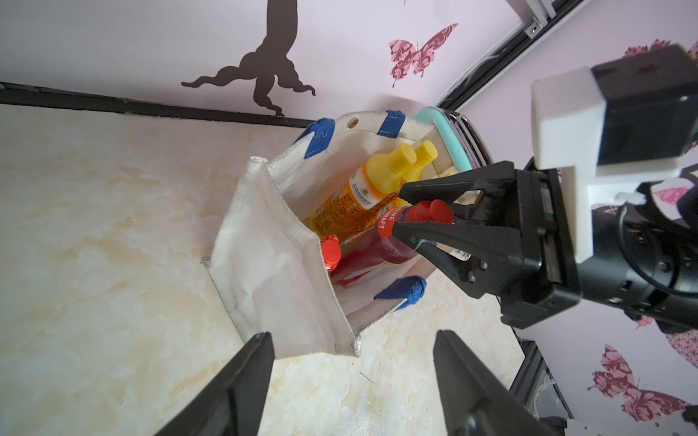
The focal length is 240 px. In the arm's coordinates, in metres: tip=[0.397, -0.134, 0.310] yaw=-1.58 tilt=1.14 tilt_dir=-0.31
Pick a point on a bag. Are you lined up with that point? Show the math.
Bag: pixel (280, 297)
Spot straight below the gripper: (223, 371)
Error right in the picture ≈ 0.013 m
Error up in the picture ≈ 0.052 m
Picture right, in the arm's axes = (cos(yaw), sin(yaw)) = (cos(-1.58), sin(-1.58)) = (-0.009, -1.000)
Picture up, in the arm's axes = (-sin(yaw), cos(yaw)) = (1.000, -0.009)
Move = error right · picture right + error up · picture up = 0.013 · (-0.009, -1.000) + 0.052 · (1.000, -0.009) = (0.052, -0.013) m
Target = tip + move = (0.397, -0.134) + (0.052, -0.013) = (0.449, -0.147) m
Distance to move = √(0.052² + (-0.013)²) = 0.054 m
Lined up (within 0.02 m)? 0.054 ≥ 0.02, so no
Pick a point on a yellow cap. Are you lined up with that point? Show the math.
Yellow cap: pixel (386, 167)
Spot straight below the gripper: (223, 371)
Error right in the picture ≈ 0.107 m
Error up in the picture ≈ 0.206 m
Picture right, in the arm's axes = (cos(yaw), sin(yaw)) = (cos(-1.58), sin(-1.58)) = (-0.009, -1.000)
Picture up, in the arm's axes = (-sin(yaw), cos(yaw)) = (1.000, -0.009)
Move = error right · picture right + error up · picture up = 0.107 · (-0.009, -1.000) + 0.206 · (1.000, -0.009) = (0.205, -0.109) m
Target = tip + move = (0.397, -0.134) + (0.205, -0.109) = (0.602, -0.243) m
Distance to move = √(0.205² + (-0.109)²) = 0.232 m
Lined up (within 0.02 m)? 0.232 ≥ 0.02, so no
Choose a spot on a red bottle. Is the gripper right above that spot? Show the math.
Red bottle: pixel (376, 249)
Spot straight below the gripper: (223, 371)
Error right in the picture ≈ 0.073 m
Error up in the picture ≈ 0.086 m
Picture right, in the arm's axes = (cos(yaw), sin(yaw)) = (cos(-1.58), sin(-1.58)) = (-0.009, -1.000)
Picture up, in the arm's axes = (-sin(yaw), cos(yaw)) = (1.000, -0.009)
Move = error right · picture right + error up · picture up = 0.073 · (-0.009, -1.000) + 0.086 · (1.000, -0.009) = (0.085, -0.074) m
Target = tip + move = (0.397, -0.134) + (0.085, -0.074) = (0.482, -0.208) m
Distance to move = √(0.085² + (-0.074)²) = 0.113 m
Lined up (within 0.02 m)? 0.113 ≥ 0.02, so no
